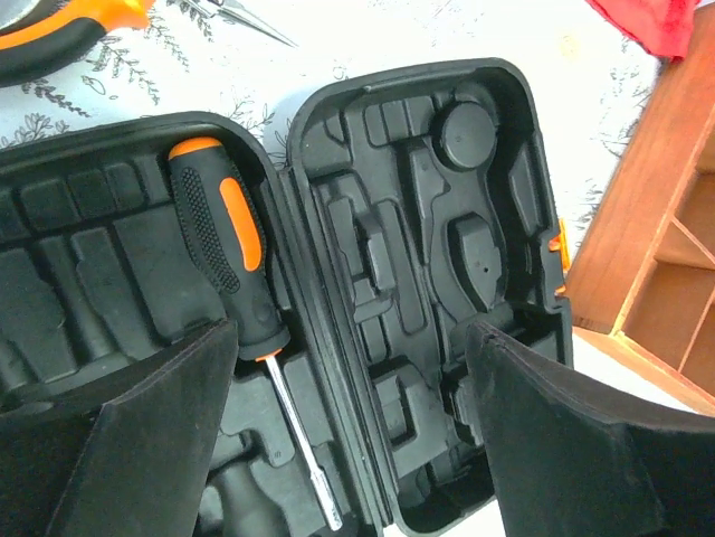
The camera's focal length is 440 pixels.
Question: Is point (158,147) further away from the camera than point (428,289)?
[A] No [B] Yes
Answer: A

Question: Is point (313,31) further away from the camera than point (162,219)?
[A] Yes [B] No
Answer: A

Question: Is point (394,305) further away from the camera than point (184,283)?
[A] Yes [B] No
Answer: A

